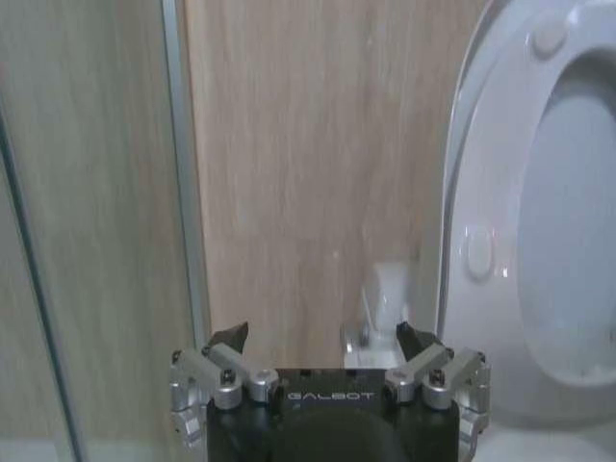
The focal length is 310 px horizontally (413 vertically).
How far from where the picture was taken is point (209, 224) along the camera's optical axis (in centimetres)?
66.6

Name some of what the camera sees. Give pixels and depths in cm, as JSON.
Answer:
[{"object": "raised lid", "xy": [500, 241], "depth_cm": 36.3}]

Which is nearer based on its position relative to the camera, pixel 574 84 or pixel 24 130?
pixel 574 84

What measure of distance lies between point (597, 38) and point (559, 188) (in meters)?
0.13

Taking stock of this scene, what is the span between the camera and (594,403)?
393 millimetres

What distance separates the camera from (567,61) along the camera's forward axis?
1.179 ft

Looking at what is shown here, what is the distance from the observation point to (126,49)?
1.967 feet

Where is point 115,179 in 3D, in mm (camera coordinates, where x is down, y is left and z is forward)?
(-88, 406, 661)

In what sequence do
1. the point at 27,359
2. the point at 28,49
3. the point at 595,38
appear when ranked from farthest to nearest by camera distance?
the point at 27,359 > the point at 28,49 > the point at 595,38

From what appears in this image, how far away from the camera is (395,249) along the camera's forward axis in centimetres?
67.1

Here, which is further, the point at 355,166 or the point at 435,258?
the point at 355,166

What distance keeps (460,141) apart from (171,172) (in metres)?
0.52

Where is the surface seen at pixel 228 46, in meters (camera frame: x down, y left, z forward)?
(-0.275, 0.155, 0.607)

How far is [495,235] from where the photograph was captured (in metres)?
0.36

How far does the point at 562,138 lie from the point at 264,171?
19.20 inches

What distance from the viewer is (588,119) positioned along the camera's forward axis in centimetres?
39.0

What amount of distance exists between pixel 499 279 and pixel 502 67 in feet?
0.62

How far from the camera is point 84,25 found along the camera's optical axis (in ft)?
1.95
